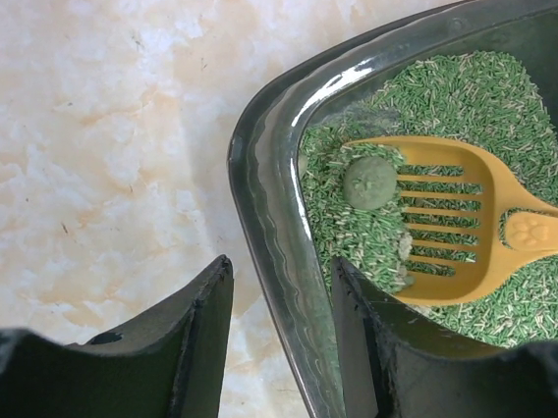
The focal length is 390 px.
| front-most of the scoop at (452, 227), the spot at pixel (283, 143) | The spot at pixel (283, 143). |
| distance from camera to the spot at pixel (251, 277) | 286 millimetres. |
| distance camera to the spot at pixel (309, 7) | 296 millimetres. |
